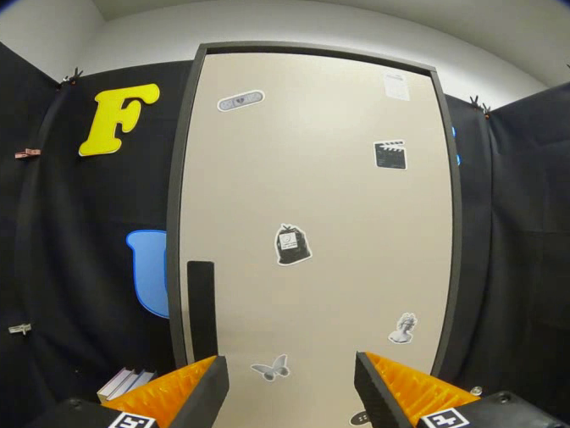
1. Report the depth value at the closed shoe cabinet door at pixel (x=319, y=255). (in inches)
12.5in
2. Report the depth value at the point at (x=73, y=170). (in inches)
28.8in
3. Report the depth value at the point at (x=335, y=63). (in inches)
12.8in
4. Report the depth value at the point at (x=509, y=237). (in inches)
31.4in
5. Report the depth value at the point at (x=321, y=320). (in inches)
12.2in
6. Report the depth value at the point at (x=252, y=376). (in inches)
11.7in
